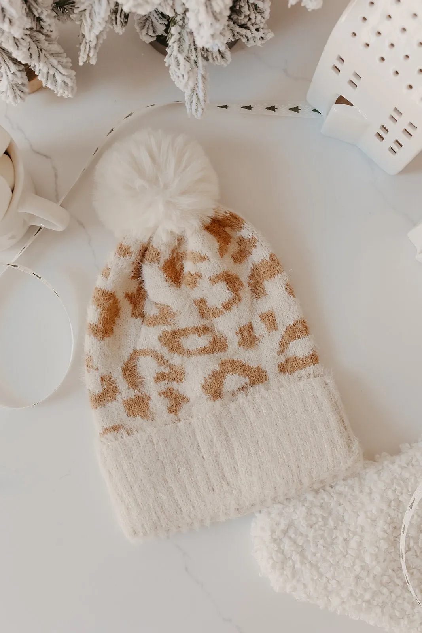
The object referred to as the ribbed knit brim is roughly 21 centimetres long.
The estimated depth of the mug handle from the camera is 62 centimetres.
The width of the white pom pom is 10 centimetres.
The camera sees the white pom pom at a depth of 61 centimetres.
